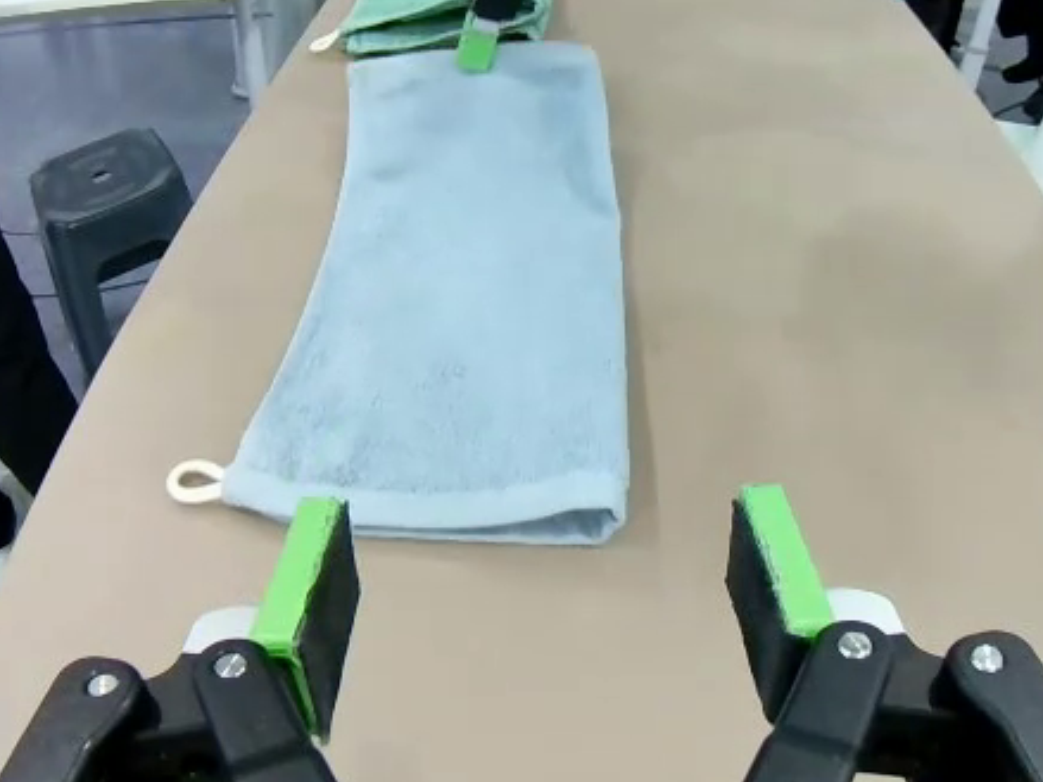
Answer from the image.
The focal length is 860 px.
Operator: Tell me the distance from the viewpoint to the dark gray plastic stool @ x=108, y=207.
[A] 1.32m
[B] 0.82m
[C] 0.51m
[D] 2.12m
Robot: A
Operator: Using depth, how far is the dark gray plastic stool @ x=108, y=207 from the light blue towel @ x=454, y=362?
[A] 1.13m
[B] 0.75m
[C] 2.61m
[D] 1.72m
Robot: A
